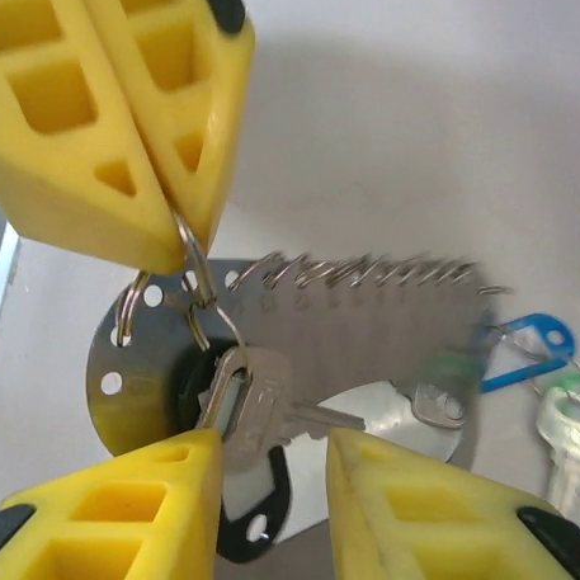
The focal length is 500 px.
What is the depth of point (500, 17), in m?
0.268
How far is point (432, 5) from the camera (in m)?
0.278
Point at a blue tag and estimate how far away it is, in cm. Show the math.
Location: (540, 333)
Endpoints: (490, 359), (571, 333)
Size in the image = √((571 - 490)² + (359 - 333)²) = 85 px
True size ≈ 3.3 cm
Depth = focal length × true size / size in the image = 500 × 3.3 / 85 = 19.4 cm
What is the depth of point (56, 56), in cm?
7.2
